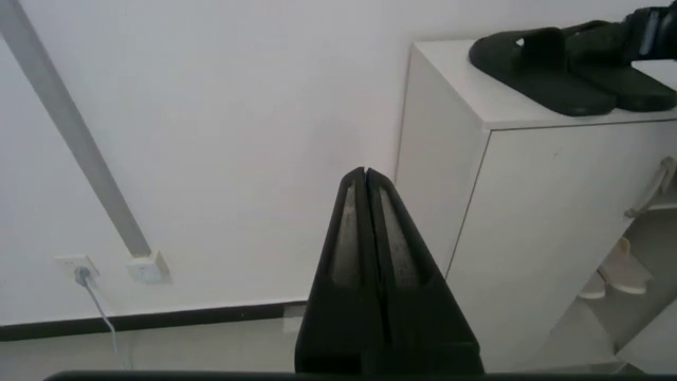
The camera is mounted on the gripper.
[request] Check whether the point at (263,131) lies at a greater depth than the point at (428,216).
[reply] yes
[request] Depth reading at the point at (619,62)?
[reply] The camera is 311 millimeters from the point at (619,62).
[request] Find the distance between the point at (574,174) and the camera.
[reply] Depth: 293 millimeters.
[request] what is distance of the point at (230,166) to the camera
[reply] Looks like 501 millimeters.
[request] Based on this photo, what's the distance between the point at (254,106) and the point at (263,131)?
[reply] Close to 38 millimeters.
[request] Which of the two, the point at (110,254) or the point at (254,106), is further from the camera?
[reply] The point at (110,254) is the more distant one.
